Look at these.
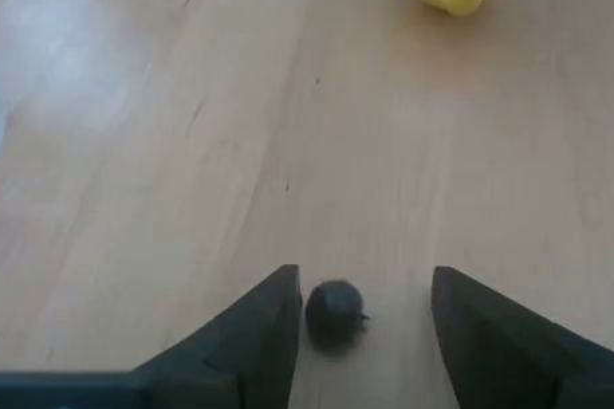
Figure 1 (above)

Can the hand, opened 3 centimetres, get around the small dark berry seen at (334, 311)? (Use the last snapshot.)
Yes
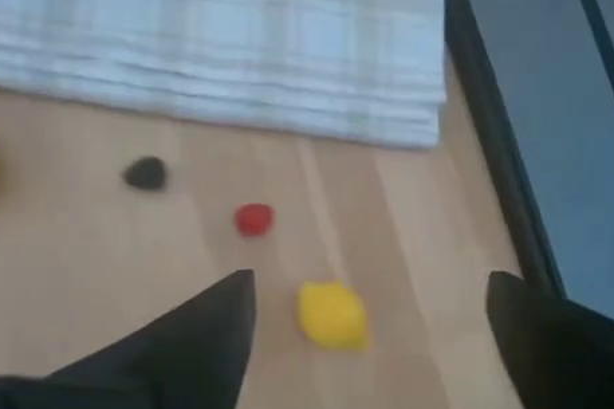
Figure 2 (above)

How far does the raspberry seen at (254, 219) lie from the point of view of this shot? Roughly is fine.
30 centimetres
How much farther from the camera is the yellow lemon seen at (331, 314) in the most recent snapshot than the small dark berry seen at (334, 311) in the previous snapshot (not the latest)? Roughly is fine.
19 centimetres
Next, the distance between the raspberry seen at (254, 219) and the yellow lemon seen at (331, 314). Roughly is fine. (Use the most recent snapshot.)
8 centimetres
